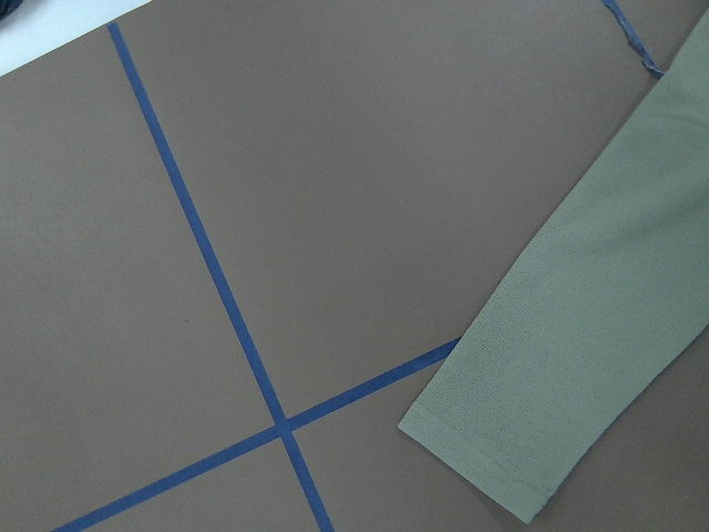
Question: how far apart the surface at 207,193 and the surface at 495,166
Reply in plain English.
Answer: The Euclidean distance from the surface at 207,193 to the surface at 495,166 measures 245 millimetres.

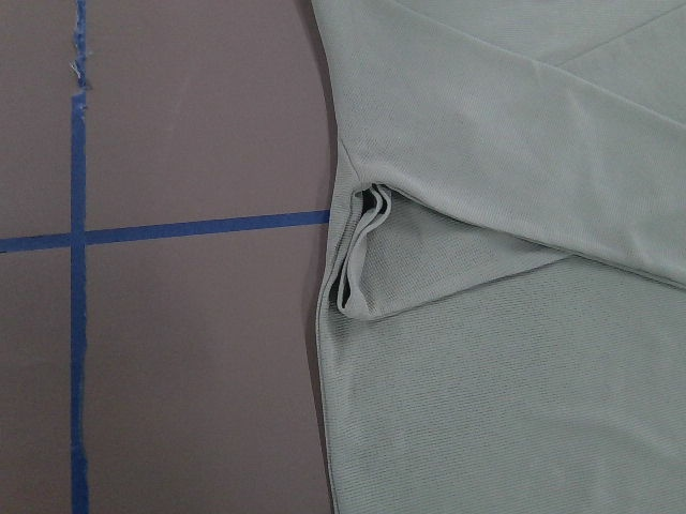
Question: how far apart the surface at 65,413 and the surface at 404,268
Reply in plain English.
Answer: The Euclidean distance from the surface at 65,413 to the surface at 404,268 measures 242 millimetres.

